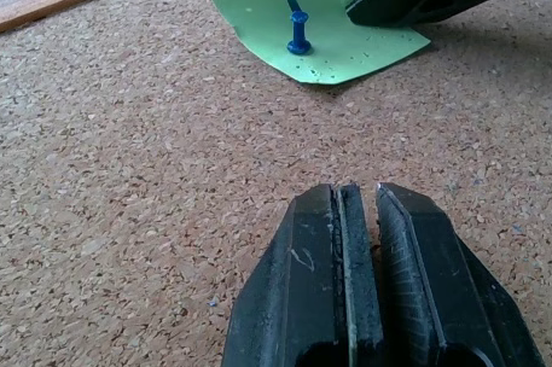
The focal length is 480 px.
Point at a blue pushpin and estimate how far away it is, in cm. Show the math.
Location: (300, 46)
Edge pixels: (298, 11), (298, 54)
Span in the image = 54 - 11 = 43 px
Physical span ~ 1.3 cm
Depth = focal length * physical span / span in the image = 480 * 1.3 / 43 = 14.5 cm
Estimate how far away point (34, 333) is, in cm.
8.9
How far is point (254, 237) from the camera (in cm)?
10.6
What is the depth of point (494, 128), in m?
0.13
